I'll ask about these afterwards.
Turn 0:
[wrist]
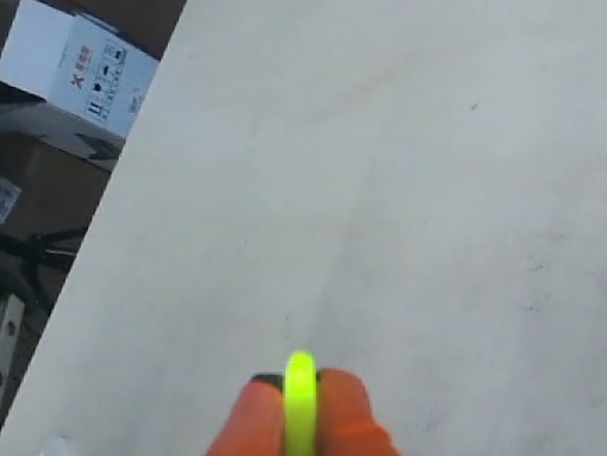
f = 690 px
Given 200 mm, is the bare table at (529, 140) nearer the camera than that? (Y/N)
N.
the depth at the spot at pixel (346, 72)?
Approx. 572 mm.
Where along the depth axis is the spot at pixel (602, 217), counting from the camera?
Approx. 368 mm.
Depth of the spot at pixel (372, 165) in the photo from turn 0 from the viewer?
Approx. 505 mm.
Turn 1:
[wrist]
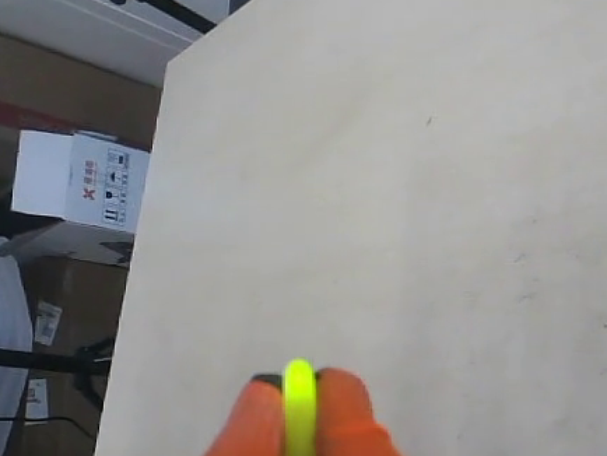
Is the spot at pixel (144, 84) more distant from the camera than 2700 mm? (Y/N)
N.
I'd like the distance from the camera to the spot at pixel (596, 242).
Approx. 353 mm.
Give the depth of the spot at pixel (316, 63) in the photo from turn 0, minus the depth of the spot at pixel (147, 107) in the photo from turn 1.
-1262 mm.
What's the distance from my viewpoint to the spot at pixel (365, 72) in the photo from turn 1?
Approx. 549 mm.
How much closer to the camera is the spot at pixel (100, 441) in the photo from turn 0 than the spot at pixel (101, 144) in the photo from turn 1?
978 mm.
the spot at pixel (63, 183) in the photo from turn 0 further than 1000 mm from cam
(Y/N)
Y.
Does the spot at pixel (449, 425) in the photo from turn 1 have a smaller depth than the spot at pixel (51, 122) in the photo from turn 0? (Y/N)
Y.
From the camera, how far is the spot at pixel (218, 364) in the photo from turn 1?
Approx. 617 mm.
